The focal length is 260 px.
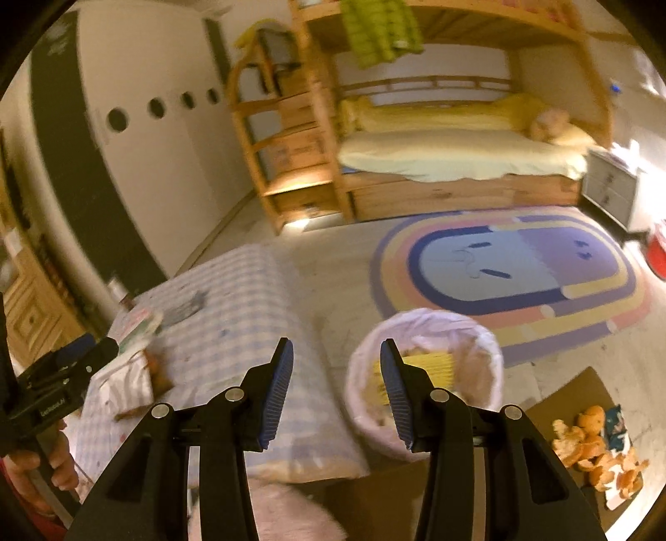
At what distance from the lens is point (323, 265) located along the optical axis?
118.0 cm

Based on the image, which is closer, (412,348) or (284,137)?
(412,348)

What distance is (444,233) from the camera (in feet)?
3.765

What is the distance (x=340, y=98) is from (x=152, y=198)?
65.71 inches

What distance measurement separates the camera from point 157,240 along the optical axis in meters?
1.262

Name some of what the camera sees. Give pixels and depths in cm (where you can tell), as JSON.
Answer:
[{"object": "rainbow rug", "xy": [520, 266], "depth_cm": 85.6}, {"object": "yellow foam net", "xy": [433, 366]}, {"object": "white-lined trash bin", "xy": [424, 333], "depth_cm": 49.8}]

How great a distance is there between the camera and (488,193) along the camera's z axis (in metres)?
1.158

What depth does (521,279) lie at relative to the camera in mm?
808

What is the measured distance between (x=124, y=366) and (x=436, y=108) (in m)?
2.676

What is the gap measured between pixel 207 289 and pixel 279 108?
5.888ft

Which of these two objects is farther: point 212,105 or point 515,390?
point 212,105

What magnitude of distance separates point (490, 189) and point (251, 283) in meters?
1.309

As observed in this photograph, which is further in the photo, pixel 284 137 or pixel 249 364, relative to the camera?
pixel 284 137

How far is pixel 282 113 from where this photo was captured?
1640 mm

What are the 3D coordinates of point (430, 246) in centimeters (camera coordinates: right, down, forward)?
(42.3, -16.4, 109.5)

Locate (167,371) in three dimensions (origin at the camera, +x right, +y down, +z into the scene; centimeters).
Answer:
(-25.4, 13.2, 31.0)

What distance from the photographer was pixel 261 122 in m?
2.303

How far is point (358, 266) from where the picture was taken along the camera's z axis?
1110mm
